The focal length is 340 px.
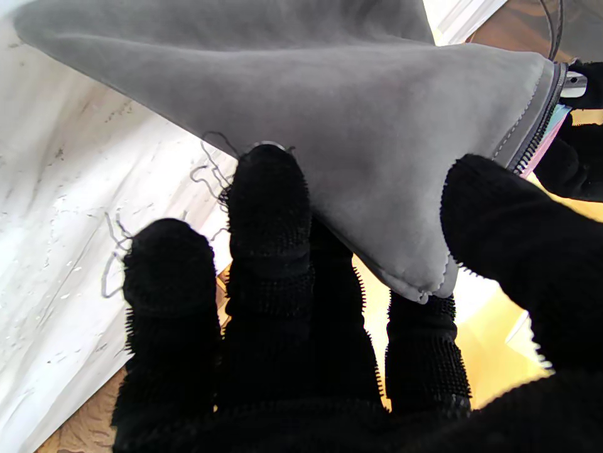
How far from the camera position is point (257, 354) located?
8.2 centimetres

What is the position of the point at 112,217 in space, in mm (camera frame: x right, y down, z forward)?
(-122, -6, 239)

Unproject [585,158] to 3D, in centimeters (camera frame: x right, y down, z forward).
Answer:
(15.6, -3.7, 17.2)

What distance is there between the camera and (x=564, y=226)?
5.8 centimetres

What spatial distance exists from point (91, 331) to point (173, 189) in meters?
0.186

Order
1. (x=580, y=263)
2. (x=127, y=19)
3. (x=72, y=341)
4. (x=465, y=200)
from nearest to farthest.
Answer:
(x=580, y=263) → (x=465, y=200) → (x=127, y=19) → (x=72, y=341)

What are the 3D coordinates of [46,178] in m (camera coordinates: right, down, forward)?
(-0.121, -0.023, 0.178)

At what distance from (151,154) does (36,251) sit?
0.273 feet

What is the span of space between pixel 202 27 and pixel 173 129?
8.5 centimetres

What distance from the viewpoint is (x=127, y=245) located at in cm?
27.9

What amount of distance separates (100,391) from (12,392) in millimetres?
234

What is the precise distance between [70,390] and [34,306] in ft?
0.827

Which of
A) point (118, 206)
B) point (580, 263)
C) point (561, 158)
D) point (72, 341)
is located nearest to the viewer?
point (580, 263)

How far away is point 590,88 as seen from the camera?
0.150 m

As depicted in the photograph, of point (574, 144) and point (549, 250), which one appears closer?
point (549, 250)

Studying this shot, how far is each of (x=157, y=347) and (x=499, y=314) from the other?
1.821 ft

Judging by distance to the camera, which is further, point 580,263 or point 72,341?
point 72,341

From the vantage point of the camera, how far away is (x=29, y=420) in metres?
0.405

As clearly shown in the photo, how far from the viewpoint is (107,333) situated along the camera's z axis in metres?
0.390

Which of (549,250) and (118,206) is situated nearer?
(549,250)

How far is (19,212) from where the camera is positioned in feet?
0.591

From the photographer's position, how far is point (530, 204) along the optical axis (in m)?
0.064

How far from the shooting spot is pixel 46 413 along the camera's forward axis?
1.413 feet
